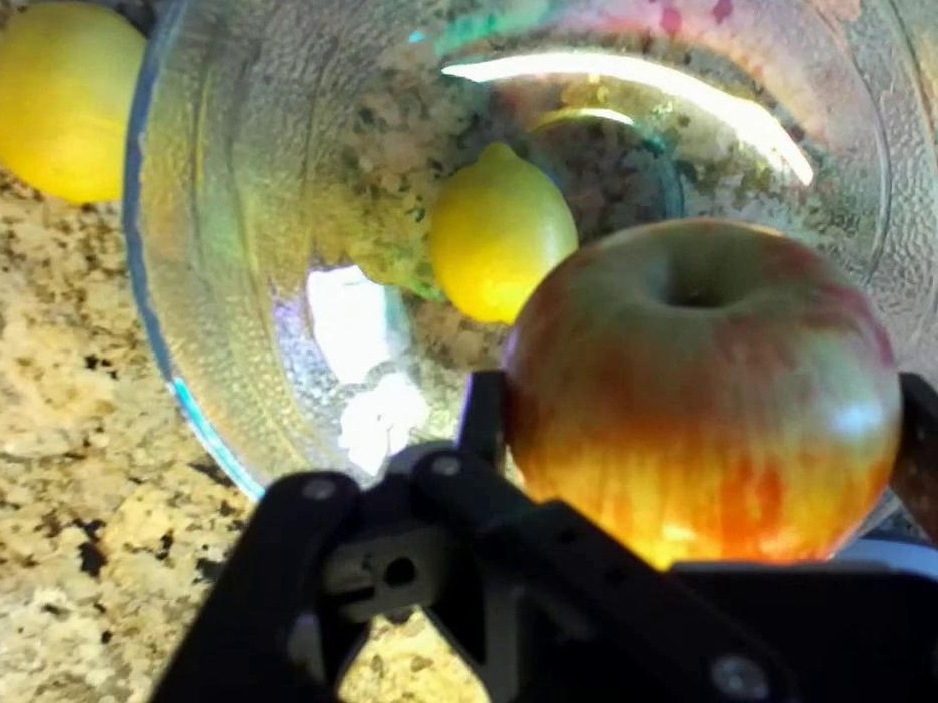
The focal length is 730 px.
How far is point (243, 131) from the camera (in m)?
0.24
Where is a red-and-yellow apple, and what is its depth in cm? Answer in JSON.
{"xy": [703, 404], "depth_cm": 12.4}
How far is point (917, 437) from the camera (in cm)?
14.7
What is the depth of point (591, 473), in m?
0.13
